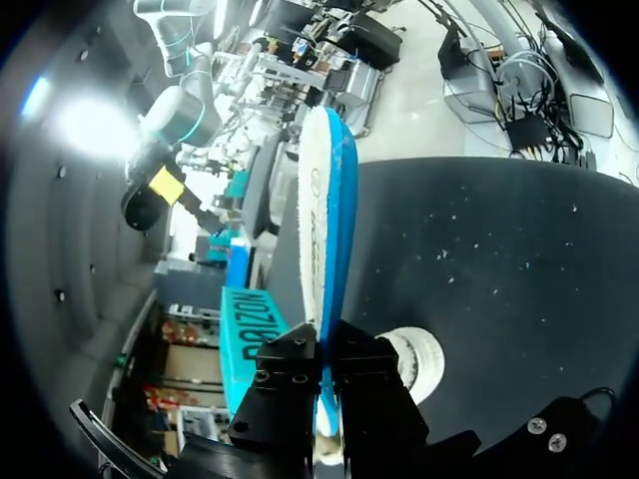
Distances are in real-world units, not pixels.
Operator: Pixel [379, 265] is how far from pixel [178, 123]? Roughly is fine. Don't use digits.
Robot: forty-two centimetres
Operator: how far is it pixel [163, 174] to pixel [299, 317]
Roughly is fine. Don't use digits.
Robot: thirty-eight centimetres
Operator: Which object lies further away from the lens, pixel [163, 174] or pixel [299, 317]?
Robot: pixel [299, 317]
Operator: need distance pixel [472, 264] to pixel [443, 120]
Roughly is fine. Don't use digits.
Robot: one hundred twenty-one centimetres
Operator: what depth is pixel [472, 264] at
Roughly is fine. Don't use digits.
Robot: fifteen centimetres
Operator: Of the two, pixel [178, 123] and pixel [238, 235], which is closest to the camera?
Robot: pixel [178, 123]
Operator: How far back from the lens is pixel [443, 120]? Roughly is fine. Don't use digits.
Robot: ninety-three centimetres
Operator: the depth at pixel [379, 265]? Roughly is fine. Don't use digits.
Robot: twenty-six centimetres
